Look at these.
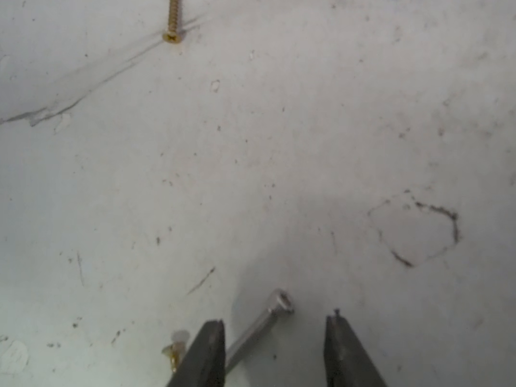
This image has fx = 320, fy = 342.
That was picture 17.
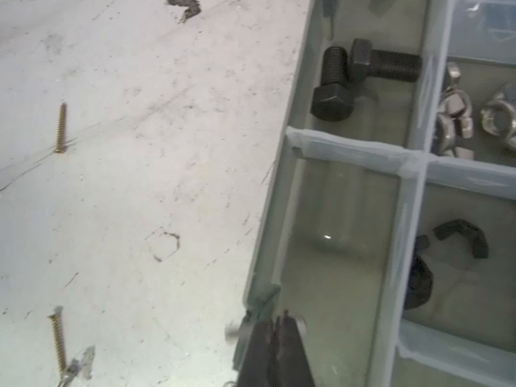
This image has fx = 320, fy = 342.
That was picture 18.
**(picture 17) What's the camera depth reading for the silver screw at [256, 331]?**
0.112 meters

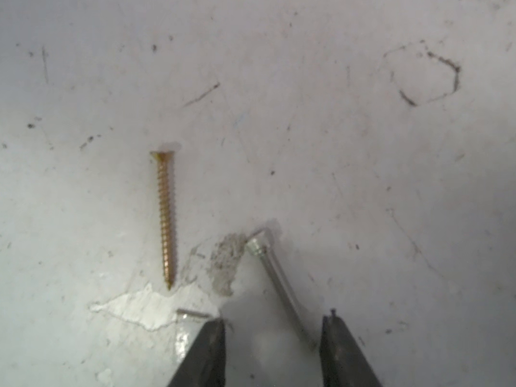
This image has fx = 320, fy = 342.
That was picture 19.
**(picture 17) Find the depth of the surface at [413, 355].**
0.096 meters

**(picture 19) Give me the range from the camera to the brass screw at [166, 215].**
0.103 meters

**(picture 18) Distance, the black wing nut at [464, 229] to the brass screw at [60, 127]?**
0.282 meters

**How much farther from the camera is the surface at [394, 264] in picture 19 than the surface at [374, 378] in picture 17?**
0.027 meters

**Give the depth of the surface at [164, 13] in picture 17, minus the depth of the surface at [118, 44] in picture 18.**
-0.119 meters

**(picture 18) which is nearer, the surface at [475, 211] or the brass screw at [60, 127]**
The surface at [475, 211]

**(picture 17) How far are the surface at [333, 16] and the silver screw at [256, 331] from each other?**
0.103 meters

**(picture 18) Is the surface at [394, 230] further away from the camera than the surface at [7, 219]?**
No

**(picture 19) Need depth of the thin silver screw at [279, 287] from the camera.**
0.104 meters

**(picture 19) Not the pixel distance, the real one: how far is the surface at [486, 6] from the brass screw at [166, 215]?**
0.121 meters

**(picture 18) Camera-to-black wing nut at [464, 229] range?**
0.169 meters

